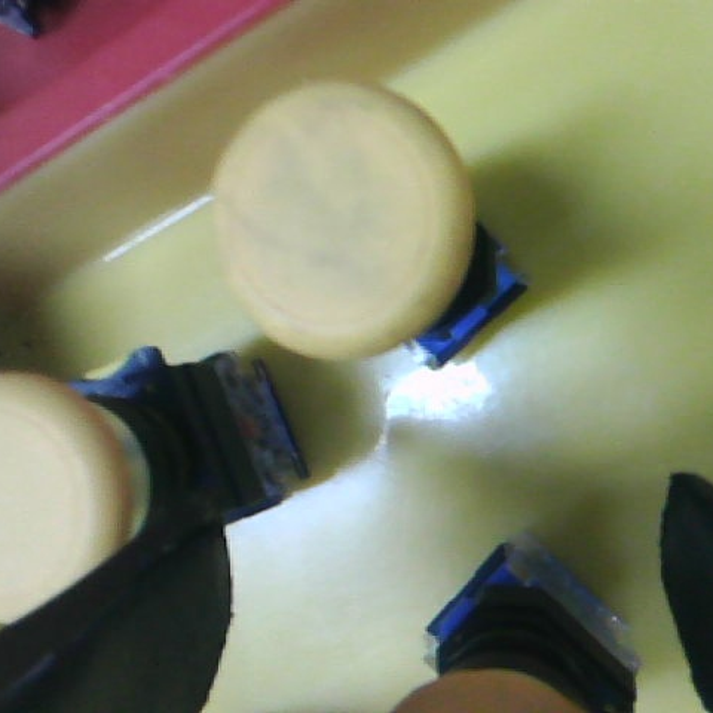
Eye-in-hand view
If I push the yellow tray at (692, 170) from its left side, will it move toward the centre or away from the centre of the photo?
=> away from the centre
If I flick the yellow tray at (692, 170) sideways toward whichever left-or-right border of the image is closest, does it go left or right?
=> right
